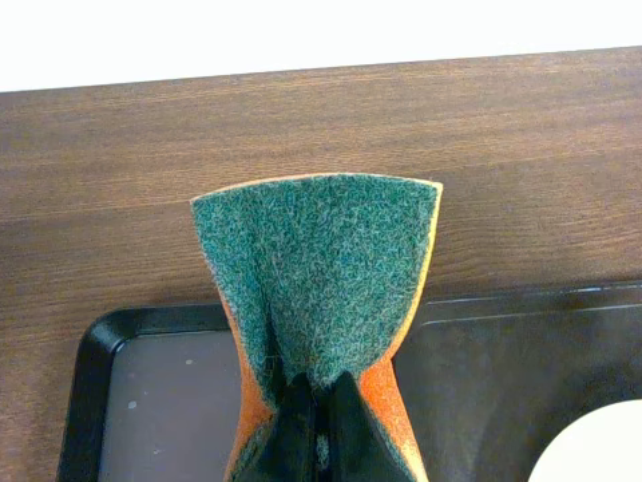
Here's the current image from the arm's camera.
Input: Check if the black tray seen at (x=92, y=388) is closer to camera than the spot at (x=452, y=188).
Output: Yes.
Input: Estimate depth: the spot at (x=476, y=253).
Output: Approximately 35.5 cm.
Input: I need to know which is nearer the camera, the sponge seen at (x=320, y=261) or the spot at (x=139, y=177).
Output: The sponge seen at (x=320, y=261).
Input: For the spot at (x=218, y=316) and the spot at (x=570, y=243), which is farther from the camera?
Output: The spot at (x=570, y=243).
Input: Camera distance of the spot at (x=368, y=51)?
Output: Approximately 45.0 cm.
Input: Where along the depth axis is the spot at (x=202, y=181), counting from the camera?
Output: Approximately 37.7 cm.
